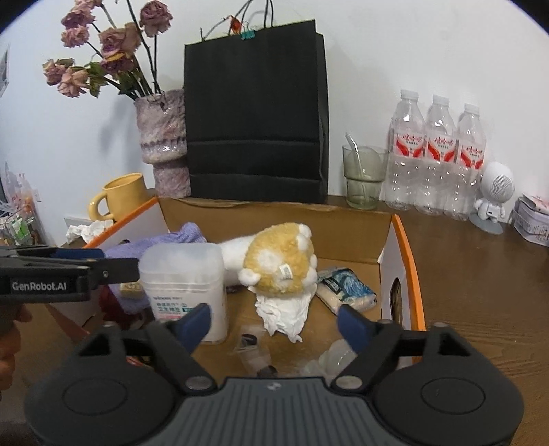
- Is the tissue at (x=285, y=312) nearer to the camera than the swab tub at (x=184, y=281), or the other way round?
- The swab tub.
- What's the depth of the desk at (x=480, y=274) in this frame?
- About 0.271 m.
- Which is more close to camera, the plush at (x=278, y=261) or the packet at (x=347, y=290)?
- The plush.
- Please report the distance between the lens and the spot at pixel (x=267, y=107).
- About 0.363 m.
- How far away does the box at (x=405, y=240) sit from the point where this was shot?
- About 0.216 m.
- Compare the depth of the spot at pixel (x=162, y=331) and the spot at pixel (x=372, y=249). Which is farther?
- The spot at pixel (x=372, y=249).
